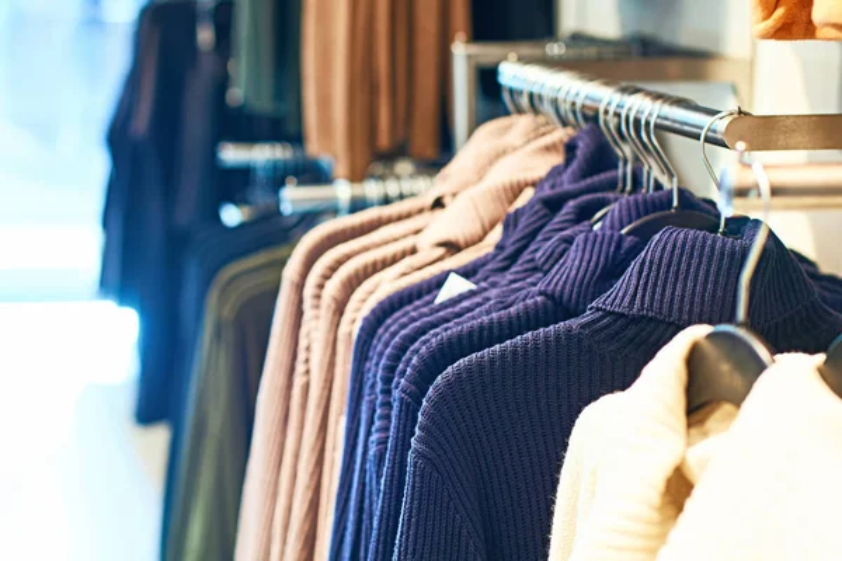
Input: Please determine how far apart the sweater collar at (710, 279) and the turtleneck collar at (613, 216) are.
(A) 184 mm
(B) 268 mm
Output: (A) 184 mm
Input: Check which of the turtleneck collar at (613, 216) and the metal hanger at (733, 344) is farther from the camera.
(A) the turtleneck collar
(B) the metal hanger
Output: (A) the turtleneck collar
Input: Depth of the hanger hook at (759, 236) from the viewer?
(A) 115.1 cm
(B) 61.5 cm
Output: (A) 115.1 cm
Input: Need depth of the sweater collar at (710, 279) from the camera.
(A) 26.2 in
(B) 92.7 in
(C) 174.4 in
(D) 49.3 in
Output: (D) 49.3 in
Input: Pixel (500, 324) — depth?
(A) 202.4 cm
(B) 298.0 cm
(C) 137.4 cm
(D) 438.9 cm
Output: (C) 137.4 cm
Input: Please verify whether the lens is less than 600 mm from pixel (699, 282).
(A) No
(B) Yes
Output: (A) No
